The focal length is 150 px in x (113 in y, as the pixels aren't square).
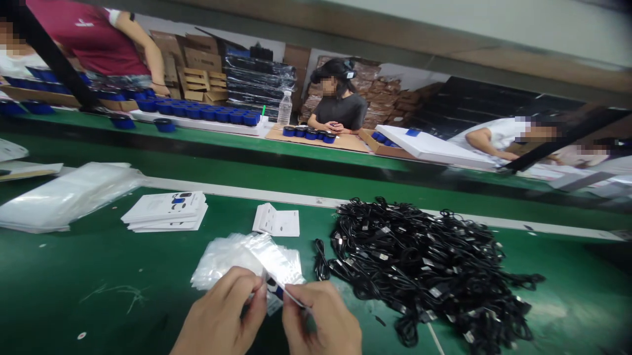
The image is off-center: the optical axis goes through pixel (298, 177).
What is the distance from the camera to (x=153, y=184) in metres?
0.38

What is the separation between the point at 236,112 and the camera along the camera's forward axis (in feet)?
2.33

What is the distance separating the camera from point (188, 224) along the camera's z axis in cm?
29.3

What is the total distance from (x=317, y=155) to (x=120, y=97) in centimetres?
93.7

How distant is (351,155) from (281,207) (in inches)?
19.49

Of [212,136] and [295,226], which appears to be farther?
[212,136]

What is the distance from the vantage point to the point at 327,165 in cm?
73.7

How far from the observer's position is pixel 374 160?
711mm

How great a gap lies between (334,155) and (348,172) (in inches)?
5.31

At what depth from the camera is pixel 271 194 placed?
0.41 meters

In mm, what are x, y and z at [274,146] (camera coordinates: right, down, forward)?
(-101, -174, 662)

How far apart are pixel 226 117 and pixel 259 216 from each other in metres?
0.64

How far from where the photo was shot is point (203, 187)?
0.40m

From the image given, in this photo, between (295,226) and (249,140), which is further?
(249,140)

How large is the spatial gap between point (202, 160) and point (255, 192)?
13.93 inches

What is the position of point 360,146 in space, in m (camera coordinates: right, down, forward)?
(0.333, -0.219, 0.824)

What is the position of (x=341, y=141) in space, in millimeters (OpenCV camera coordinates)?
(233, -259, 838)

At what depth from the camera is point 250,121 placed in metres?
0.69

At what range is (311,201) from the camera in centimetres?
41.5

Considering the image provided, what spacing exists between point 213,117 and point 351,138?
733 mm
